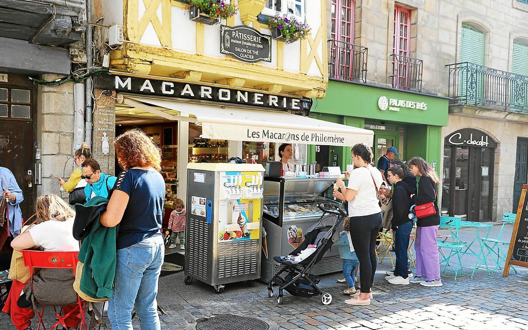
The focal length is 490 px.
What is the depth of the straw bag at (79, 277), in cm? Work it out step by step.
Opposite edges: (77, 262), (104, 301)
True size ≈ 38.1 cm
Size in the image = sqrt((104 - 77)^2 + (301 - 262)^2) = 47 px
Depth = focal length * true size / size in the image = 490 * 38.1 / 47 = 397.2 cm
